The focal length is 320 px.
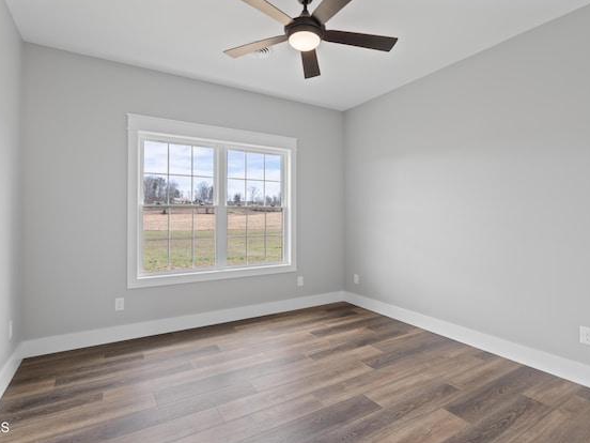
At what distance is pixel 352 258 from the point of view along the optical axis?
187 inches

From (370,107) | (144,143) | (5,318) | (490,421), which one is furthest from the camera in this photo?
(370,107)

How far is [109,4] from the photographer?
2.45 metres

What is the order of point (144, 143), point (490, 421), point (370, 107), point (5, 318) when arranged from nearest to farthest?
point (490, 421)
point (5, 318)
point (144, 143)
point (370, 107)

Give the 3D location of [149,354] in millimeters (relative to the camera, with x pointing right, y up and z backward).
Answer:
(-1342, -1225, -2989)

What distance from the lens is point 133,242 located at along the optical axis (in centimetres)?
339

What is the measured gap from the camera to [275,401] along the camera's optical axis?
2237 mm

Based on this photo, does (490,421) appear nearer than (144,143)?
Yes

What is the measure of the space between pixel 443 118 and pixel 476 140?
0.48 meters

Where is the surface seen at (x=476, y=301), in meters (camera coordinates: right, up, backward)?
(1.79, -0.79, -3.20)

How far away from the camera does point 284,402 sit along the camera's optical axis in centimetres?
222

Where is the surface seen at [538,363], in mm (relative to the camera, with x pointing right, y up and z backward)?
(2038, -1187, -2720)

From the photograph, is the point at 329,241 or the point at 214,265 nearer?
the point at 214,265

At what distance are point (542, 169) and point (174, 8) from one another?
127 inches

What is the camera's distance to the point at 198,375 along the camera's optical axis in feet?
8.56

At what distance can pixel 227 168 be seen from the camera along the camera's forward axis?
4.01 meters

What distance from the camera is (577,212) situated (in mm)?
2501

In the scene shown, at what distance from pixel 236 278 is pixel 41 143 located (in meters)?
2.38

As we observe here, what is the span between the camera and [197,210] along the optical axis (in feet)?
12.6

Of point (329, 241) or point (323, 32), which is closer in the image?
point (323, 32)

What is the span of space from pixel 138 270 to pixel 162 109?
5.75 ft

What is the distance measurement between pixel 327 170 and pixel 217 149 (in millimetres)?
1642

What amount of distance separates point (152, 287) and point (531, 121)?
3953 millimetres
